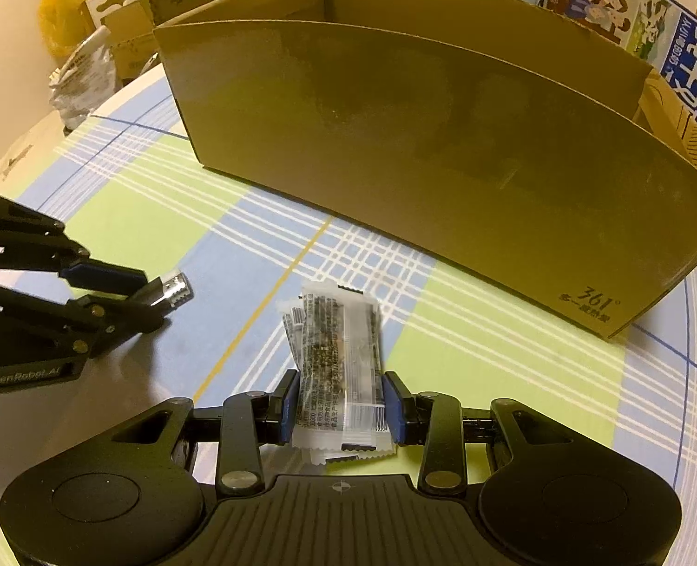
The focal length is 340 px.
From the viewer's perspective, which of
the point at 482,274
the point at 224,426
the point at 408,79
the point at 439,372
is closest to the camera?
the point at 224,426

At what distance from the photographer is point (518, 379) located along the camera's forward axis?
0.559 ft

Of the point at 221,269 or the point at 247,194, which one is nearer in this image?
the point at 221,269

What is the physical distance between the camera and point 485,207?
159mm

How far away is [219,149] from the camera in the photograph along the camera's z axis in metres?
0.231

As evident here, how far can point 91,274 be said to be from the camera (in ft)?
0.509

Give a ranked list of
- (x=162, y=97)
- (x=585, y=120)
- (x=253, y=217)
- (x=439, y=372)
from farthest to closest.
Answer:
(x=162, y=97)
(x=253, y=217)
(x=439, y=372)
(x=585, y=120)

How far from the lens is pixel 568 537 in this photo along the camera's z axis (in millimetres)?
35

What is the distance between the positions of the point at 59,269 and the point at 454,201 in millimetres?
214

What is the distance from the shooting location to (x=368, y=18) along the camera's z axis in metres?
0.280

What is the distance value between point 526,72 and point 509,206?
0.068 meters

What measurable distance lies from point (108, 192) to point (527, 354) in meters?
0.352

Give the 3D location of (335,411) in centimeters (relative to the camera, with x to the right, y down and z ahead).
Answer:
(-0.5, 4.8, 12.4)

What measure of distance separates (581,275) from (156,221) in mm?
284

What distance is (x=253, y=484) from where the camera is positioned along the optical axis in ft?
0.179

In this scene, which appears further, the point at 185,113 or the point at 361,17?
the point at 361,17

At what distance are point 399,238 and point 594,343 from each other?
5.79 inches

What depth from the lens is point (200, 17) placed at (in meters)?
0.178

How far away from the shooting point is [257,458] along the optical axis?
2.50 inches

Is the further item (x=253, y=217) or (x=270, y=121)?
(x=253, y=217)

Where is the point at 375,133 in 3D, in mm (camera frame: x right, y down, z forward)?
(13, -72, 157)

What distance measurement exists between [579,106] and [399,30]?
0.267 metres

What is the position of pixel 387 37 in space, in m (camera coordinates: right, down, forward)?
(0.016, -0.097, 0.112)
